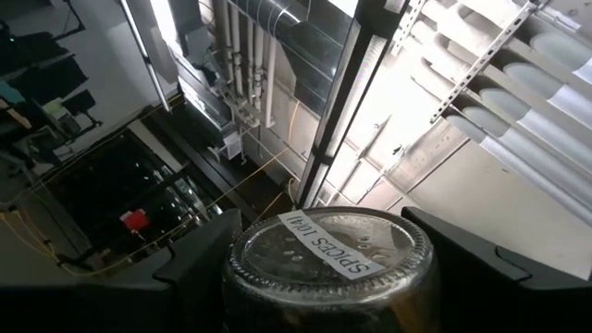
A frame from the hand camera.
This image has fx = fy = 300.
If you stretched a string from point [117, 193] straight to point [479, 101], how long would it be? 16.4 ft
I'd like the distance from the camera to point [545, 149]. 5.0 ft
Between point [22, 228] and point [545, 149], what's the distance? 15.7 ft
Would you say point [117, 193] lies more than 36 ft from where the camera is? no
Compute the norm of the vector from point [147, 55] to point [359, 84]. 11.4 ft
